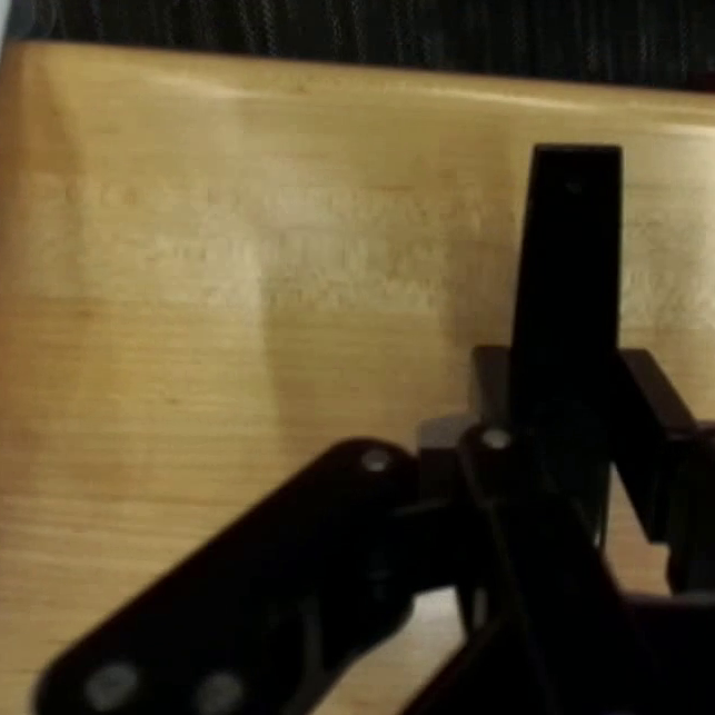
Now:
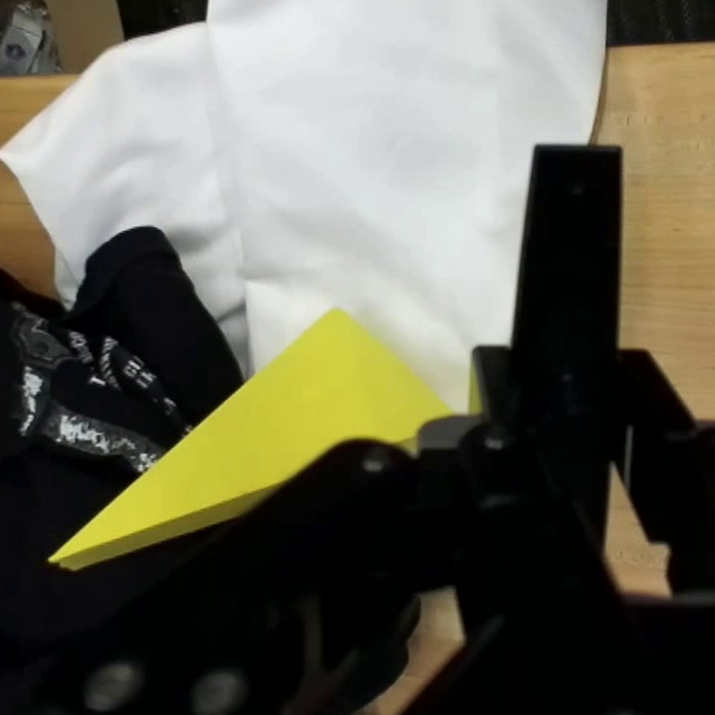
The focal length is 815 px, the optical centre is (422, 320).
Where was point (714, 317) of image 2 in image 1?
hidden
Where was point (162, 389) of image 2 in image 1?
out of view
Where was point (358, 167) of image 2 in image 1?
out of view
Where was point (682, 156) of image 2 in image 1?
[177, 258]
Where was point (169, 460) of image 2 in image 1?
out of view
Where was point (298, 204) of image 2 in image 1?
out of view
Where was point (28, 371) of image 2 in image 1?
out of view
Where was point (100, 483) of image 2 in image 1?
out of view
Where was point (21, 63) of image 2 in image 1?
out of view
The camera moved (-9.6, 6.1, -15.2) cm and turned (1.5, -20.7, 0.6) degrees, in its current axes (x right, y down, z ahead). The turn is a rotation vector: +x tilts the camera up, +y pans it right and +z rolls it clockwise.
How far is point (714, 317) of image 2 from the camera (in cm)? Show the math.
Match in image 1: hidden, so can't triangulate
Estimated depth ≈ 35.4 cm
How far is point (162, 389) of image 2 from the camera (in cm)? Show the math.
Match in image 1: out of view, so can't triangulate
Estimated depth ≈ 37.7 cm
